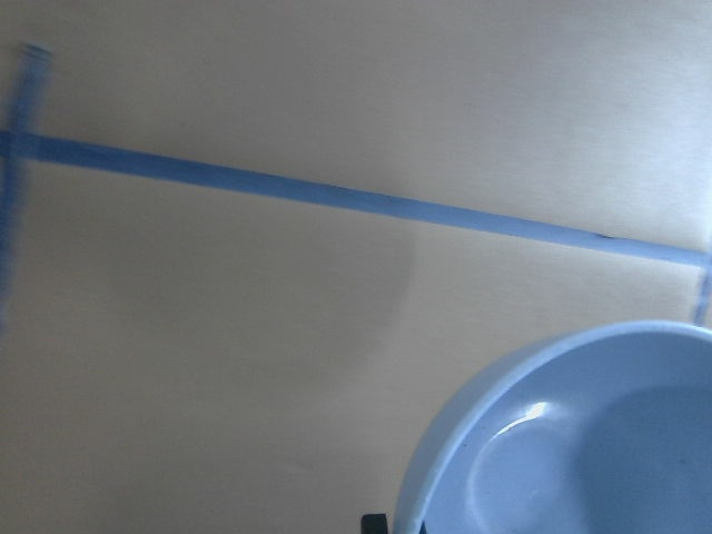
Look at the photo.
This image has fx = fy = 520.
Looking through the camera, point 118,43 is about 20.4 centimetres away.
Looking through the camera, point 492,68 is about 25.9 centimetres away.
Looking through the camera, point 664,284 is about 32.5 centimetres away.
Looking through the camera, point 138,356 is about 22.1 centimetres away.
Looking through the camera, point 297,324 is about 24.3 centimetres away.
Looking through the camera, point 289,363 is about 24.5 centimetres away.
